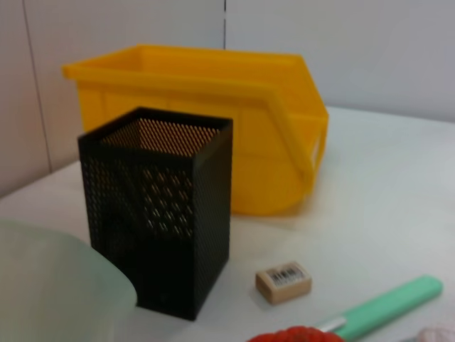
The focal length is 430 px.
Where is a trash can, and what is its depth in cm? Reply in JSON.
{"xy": [213, 121], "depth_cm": 28.6}
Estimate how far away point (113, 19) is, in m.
0.512
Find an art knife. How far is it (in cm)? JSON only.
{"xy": [387, 311], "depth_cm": 26.5}
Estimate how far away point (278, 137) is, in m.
0.337
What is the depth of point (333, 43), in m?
0.682
